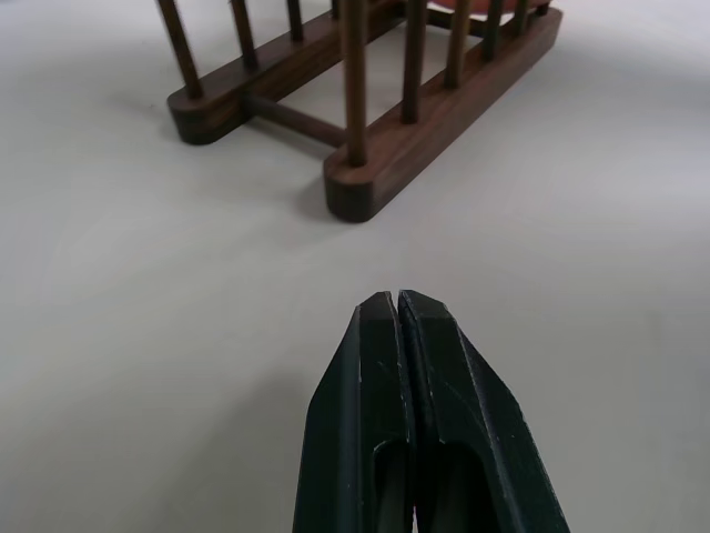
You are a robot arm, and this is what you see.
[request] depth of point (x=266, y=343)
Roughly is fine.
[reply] The camera is 5 in from point (x=266, y=343).
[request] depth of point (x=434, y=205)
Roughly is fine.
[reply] The camera is 7 in from point (x=434, y=205).
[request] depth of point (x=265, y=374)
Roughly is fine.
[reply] The camera is 5 in from point (x=265, y=374).
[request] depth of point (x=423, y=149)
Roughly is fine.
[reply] The camera is 8 in from point (x=423, y=149).
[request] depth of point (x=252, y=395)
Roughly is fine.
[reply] The camera is 5 in from point (x=252, y=395).
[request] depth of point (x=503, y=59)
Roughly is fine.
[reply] The camera is 9 in from point (x=503, y=59).
